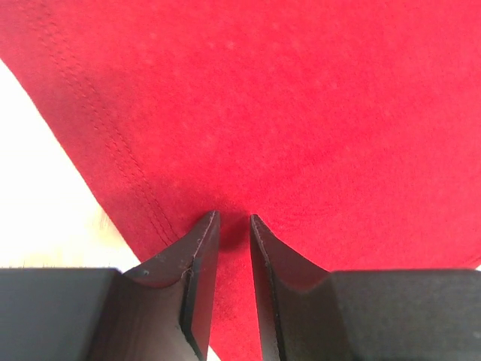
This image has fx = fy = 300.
<question>aim check on the cloth at pixel (325,118), tolerance 35 mm
Yes or no?</question>
<answer>No</answer>
<question>Along the approach direction, how far is the cloth at pixel (325,118) past the fingertips (mm)?</question>
<answer>About 35 mm along the axis.</answer>
